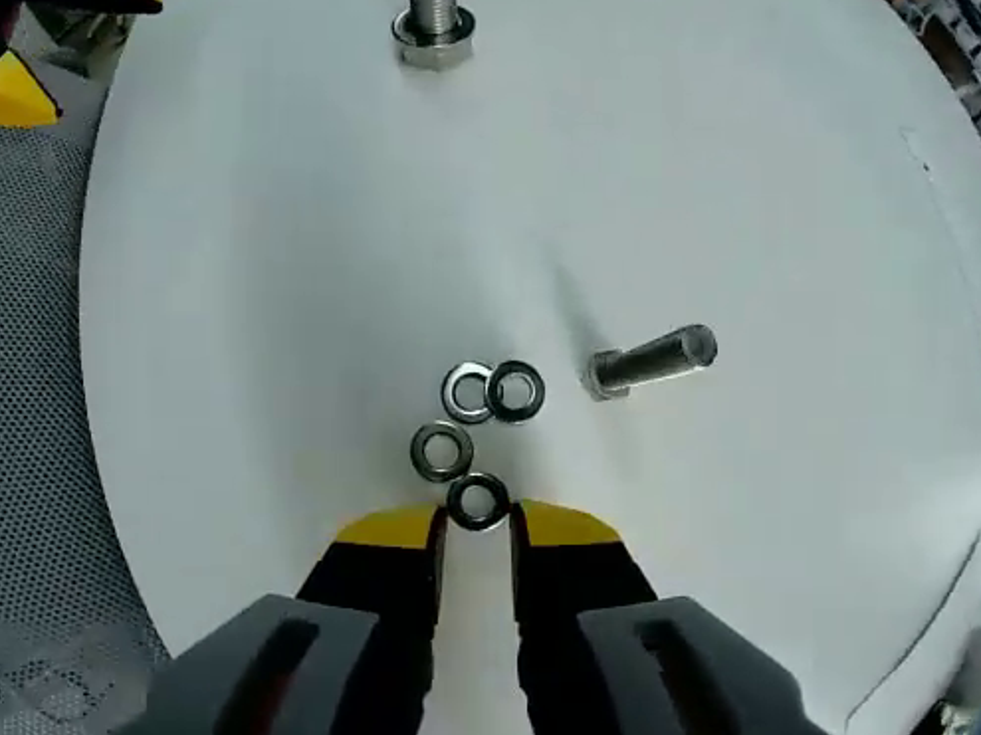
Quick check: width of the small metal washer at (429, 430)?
about 19mm
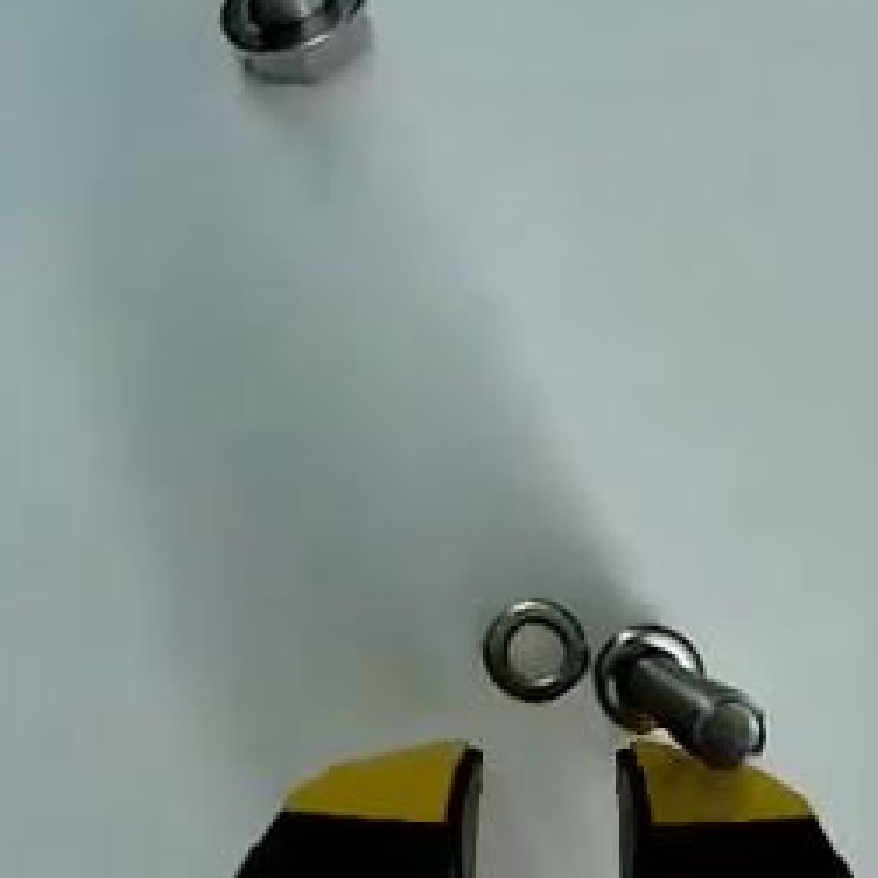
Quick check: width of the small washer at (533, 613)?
about 21mm
